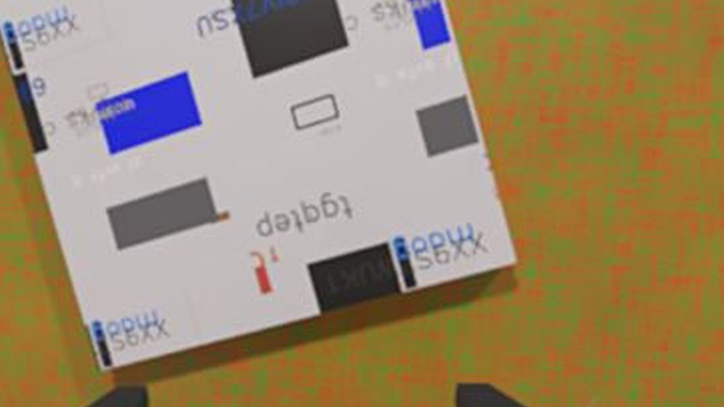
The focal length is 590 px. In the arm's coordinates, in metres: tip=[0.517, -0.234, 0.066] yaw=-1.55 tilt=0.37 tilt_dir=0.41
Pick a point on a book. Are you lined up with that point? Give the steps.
Book: at (221, 45)
Going straight down, the gripper lands at: (325, 340)
Error right in the image ≈ -0.028 m
Error up in the image ≈ 0.089 m
Image right, in the arm's axes = (cos(yaw), sin(yaw)) = (cos(-1.55), sin(-1.55)) = (0.021, -1.000)
Image up, in the arm's axes = (-sin(yaw), cos(yaw)) = (1.000, 0.021)
Move = error right × image right + error up × image up = -0.028 × (0.021, -1.000) + 0.089 × (1.000, 0.021) = (0.088, 0.030) m
Target = tip + move = (0.517, -0.234) + (0.088, 0.030) = (0.605, -0.204) m
Length of the move = √(0.088² + 0.030²) = 0.093 m
Lined up (within 0.02 m)? 0.093 ≥ 0.02, so no
